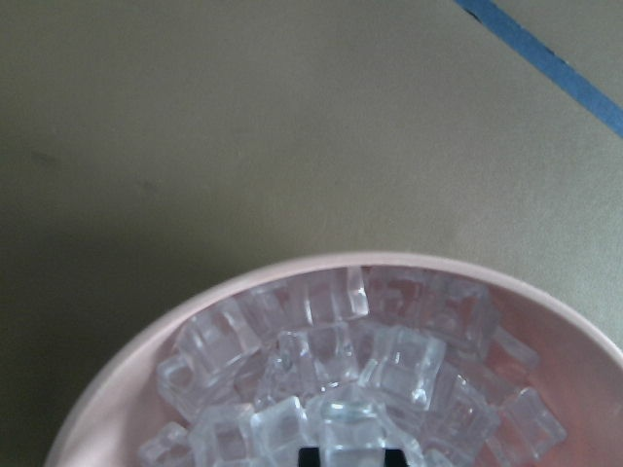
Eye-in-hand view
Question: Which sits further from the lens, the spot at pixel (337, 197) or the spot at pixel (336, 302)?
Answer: The spot at pixel (337, 197) is further.

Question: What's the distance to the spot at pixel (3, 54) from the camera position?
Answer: Somewhere near 19.9 cm.

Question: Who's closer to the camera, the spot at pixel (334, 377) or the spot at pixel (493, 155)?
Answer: The closer one is the spot at pixel (334, 377).

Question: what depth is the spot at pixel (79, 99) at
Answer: Its depth is about 20.3 cm.

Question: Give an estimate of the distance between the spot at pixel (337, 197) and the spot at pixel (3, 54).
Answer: It's about 16.3 cm.

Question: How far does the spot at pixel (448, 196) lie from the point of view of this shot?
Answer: Depth: 21.7 cm.

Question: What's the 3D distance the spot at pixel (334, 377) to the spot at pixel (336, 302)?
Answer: Just about 2.8 cm.

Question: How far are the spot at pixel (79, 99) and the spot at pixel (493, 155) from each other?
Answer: Straight line: 19.4 cm.

